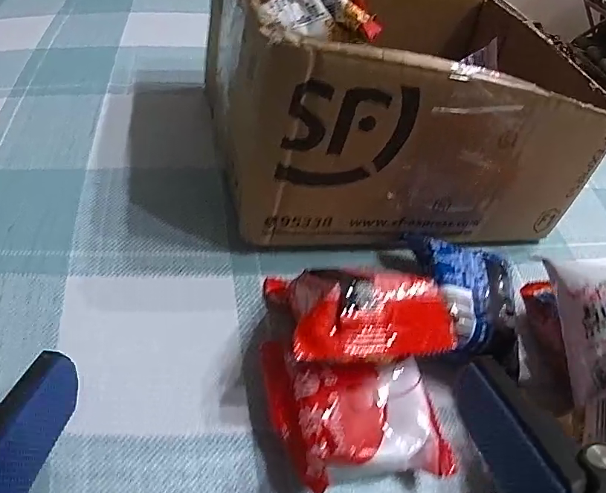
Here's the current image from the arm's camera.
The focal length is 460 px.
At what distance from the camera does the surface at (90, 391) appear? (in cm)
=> 16.1 cm
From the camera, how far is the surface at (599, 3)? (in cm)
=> 130.6 cm
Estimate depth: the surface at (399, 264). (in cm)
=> 23.8 cm
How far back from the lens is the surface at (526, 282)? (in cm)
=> 24.9 cm
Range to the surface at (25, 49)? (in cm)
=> 30.6 cm
